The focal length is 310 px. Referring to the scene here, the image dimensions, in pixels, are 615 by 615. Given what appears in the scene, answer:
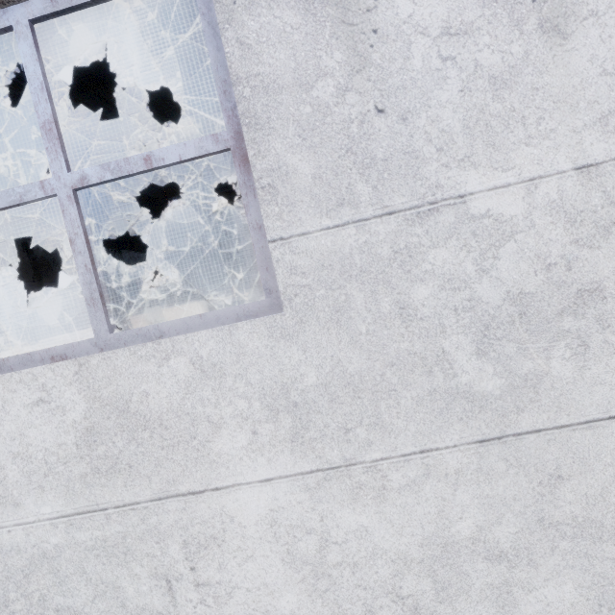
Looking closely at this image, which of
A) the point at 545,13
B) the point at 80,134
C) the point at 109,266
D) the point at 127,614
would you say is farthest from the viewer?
the point at 109,266

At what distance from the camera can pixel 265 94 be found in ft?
5.56

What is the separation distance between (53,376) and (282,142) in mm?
1954

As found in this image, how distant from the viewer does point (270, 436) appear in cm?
182

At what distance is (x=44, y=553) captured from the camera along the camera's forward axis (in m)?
1.96

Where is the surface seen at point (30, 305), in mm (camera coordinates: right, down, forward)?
(-6723, -58, 7457)

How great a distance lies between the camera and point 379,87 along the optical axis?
1.66 m

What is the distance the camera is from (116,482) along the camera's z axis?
6.24ft

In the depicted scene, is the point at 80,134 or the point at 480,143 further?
the point at 80,134

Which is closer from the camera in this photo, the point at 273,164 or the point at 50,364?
the point at 273,164

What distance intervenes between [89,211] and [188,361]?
9968mm

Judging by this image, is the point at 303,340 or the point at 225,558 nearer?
the point at 303,340

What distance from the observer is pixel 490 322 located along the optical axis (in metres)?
1.70

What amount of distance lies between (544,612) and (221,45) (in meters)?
3.77

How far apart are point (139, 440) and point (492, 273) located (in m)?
2.27

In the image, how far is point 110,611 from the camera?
1.96 meters

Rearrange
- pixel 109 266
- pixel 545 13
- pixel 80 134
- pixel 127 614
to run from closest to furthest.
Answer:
pixel 545 13, pixel 127 614, pixel 80 134, pixel 109 266

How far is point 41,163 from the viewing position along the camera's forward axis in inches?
226

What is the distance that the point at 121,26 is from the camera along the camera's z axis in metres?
3.25

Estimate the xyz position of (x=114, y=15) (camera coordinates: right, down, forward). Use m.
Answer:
(-1.95, -2.95, 3.11)

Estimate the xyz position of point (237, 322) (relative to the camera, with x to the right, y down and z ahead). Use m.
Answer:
(-0.42, 0.09, 1.85)

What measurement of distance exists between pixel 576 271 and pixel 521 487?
4.09ft

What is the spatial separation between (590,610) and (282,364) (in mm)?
2276
